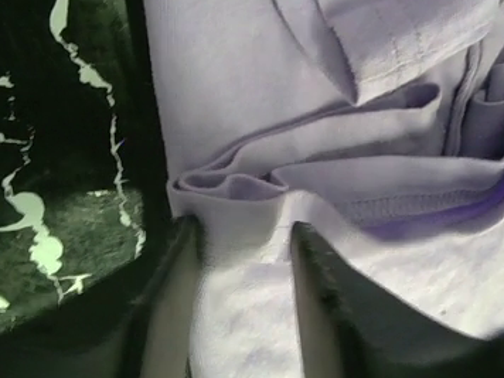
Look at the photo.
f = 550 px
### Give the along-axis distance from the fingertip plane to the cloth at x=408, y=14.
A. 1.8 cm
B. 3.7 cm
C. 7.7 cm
B.

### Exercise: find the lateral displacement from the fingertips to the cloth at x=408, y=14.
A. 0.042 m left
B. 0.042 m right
B.

